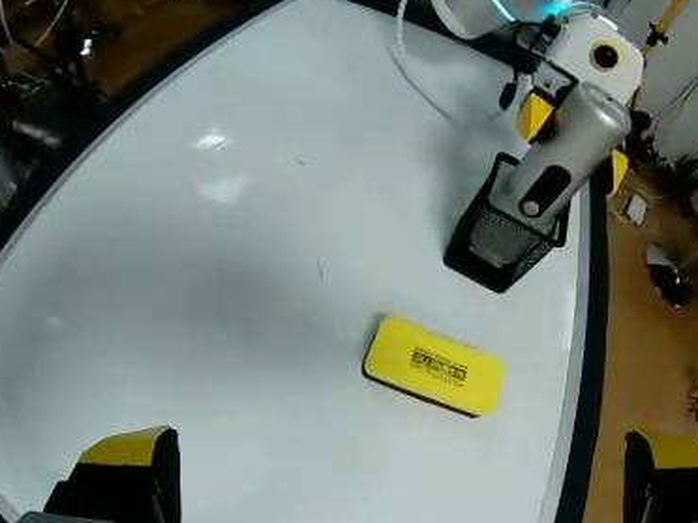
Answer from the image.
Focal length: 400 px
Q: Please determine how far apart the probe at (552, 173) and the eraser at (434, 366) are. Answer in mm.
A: 170 mm
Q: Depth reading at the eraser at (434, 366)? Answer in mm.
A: 294 mm
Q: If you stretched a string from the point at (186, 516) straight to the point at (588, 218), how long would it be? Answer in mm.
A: 544 mm
